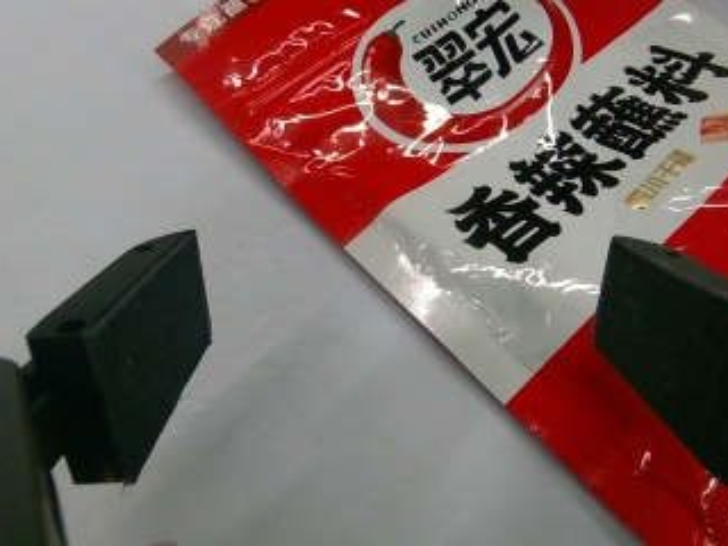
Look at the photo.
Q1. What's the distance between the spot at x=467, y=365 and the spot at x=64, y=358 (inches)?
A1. 3.5 inches

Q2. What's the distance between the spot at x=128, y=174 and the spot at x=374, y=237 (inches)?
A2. 3.2 inches

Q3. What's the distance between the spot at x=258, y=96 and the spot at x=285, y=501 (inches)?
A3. 4.7 inches

